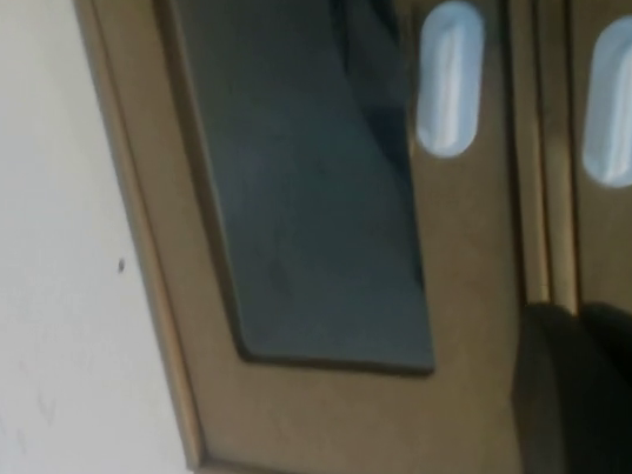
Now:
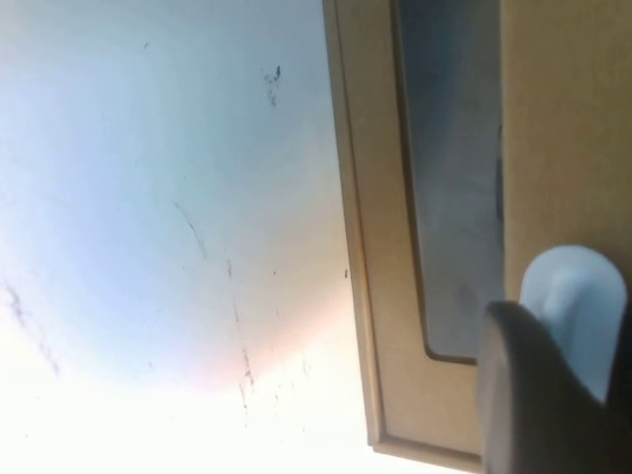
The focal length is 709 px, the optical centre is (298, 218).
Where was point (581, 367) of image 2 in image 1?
on the gripper
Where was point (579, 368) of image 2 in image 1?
on the gripper
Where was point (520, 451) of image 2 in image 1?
on the gripper
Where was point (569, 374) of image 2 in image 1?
on the gripper
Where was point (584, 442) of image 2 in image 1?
on the gripper
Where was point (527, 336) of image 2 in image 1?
on the gripper
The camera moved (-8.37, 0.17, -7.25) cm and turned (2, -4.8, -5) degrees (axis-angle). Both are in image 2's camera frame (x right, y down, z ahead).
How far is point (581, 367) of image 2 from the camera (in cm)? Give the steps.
Match in image 1: it moves with the camera, so can't triangulate
Depth by eye ~ 9.1 cm
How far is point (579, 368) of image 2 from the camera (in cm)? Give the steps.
Match in image 1: it moves with the camera, so can't triangulate
Depth by eye ~ 9.1 cm
